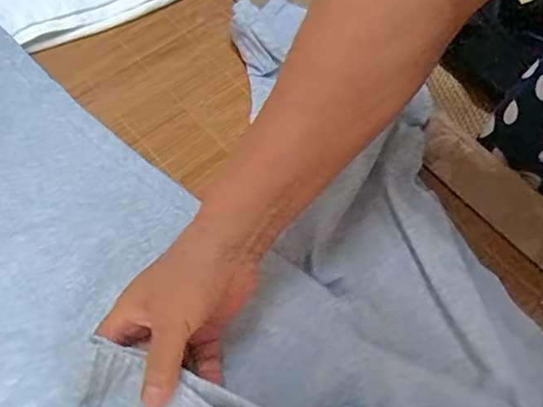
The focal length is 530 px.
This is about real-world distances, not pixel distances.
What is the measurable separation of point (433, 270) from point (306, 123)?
212mm

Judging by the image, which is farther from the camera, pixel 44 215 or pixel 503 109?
pixel 503 109

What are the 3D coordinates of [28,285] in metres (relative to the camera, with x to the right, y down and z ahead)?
(-0.199, 0.066, 0.432)

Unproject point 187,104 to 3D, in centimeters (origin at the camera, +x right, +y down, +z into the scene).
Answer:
(-8.6, -10.2, 53.6)

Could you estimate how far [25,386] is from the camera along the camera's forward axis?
39.7cm

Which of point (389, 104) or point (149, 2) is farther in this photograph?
point (149, 2)

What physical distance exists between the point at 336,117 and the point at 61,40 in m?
0.363

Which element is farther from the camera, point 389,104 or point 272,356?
point 272,356

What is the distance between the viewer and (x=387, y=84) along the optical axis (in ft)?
1.031

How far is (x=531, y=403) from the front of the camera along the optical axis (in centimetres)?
42.1

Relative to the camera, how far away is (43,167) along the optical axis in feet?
1.594

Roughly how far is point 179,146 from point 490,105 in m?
0.509

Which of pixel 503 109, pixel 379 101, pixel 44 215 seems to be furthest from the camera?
pixel 503 109

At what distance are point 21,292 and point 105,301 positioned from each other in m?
0.068

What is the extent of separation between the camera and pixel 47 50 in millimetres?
533

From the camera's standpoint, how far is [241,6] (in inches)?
20.65

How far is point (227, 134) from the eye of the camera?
1.713 ft

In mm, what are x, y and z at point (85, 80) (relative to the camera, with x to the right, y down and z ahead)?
(-192, -127, 530)

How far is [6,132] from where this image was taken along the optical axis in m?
0.495

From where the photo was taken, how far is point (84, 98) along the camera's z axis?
522mm

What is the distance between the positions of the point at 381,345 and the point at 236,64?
12.88 inches

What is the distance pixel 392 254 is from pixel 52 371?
29.3 centimetres

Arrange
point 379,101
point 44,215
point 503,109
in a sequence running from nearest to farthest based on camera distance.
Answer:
point 379,101
point 44,215
point 503,109
